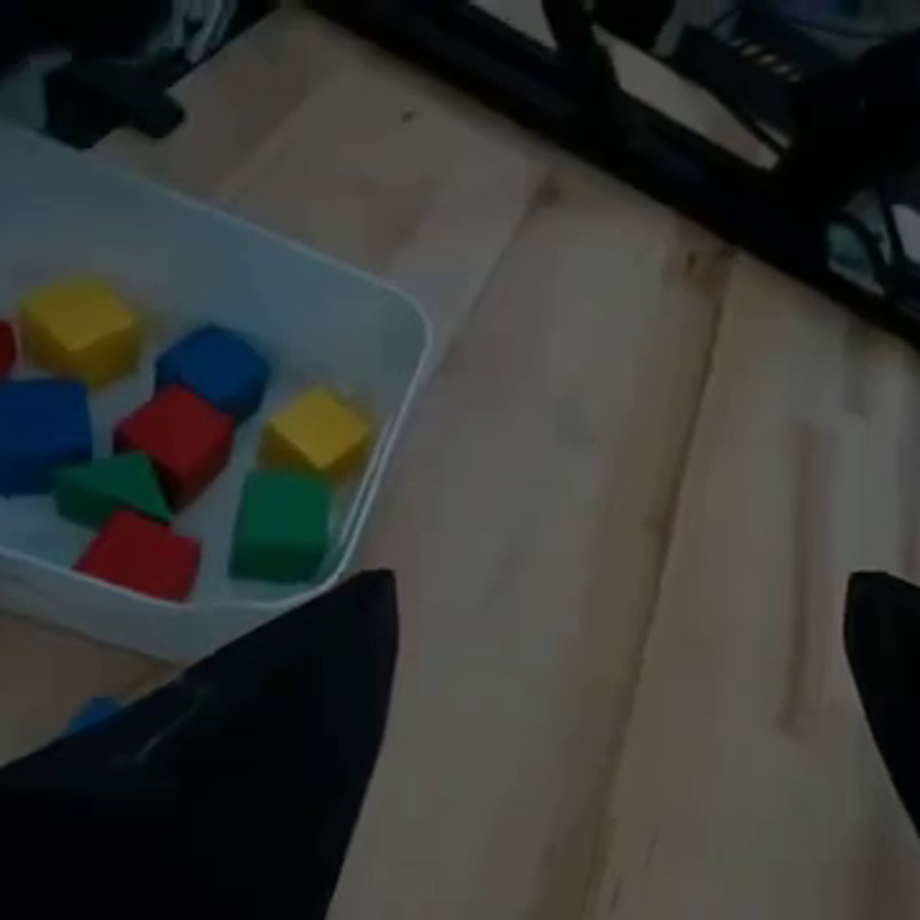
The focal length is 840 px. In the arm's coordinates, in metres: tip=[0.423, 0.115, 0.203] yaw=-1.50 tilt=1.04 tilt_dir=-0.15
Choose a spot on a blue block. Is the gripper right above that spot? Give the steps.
Blue block: at (39, 422)
Spot straight below the gripper: (350, 891)
Gap right in the image ≈ -0.134 m
Gap up in the image ≈ 0.134 m
Image right, in the arm's axes = (cos(yaw), sin(yaw)) = (cos(-1.50), sin(-1.50)) = (0.071, -0.997)
Image up, in the arm's axes = (-sin(yaw), cos(yaw)) = (0.997, 0.071)
Move = gap right * image right + gap up * image up = -0.134 * (0.071, -0.997) + 0.134 * (0.997, 0.071) = (0.124, 0.143) m
New position = tip + move = (0.423, 0.115) + (0.124, 0.143) = (0.547, 0.258) m
Length of the move = sqrt(0.124^2 + 0.143^2) = 0.189 m
Lined up (within 0.02 m)? 0.189 >= 0.02, so no
